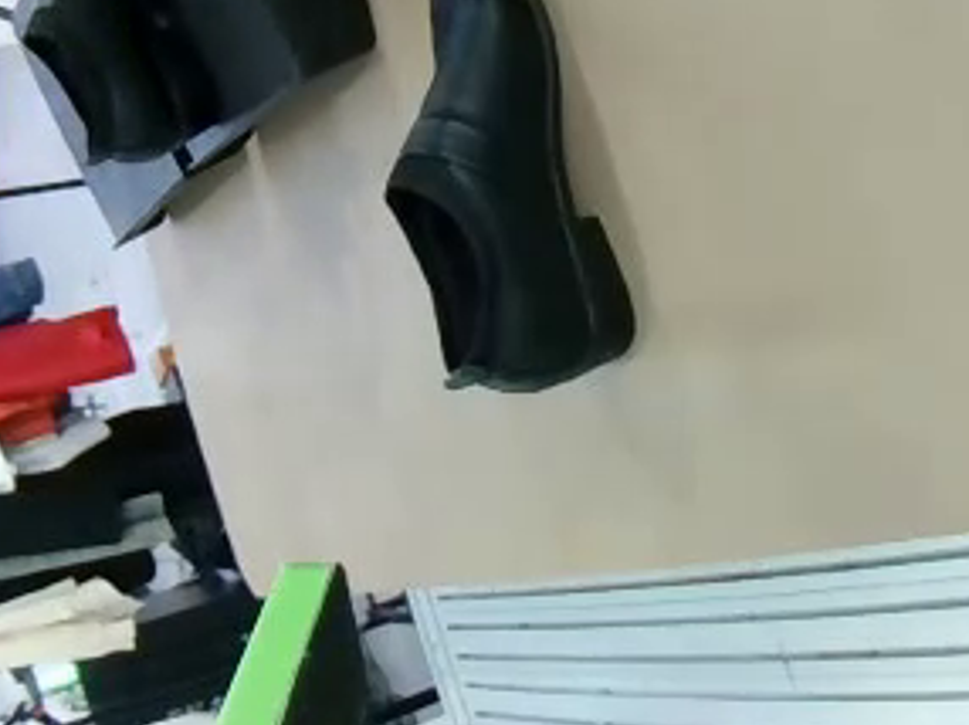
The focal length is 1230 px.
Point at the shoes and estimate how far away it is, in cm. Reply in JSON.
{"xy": [496, 150], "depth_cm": 60.9}
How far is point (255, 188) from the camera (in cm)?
97.1
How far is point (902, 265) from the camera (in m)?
0.513
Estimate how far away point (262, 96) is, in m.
0.796
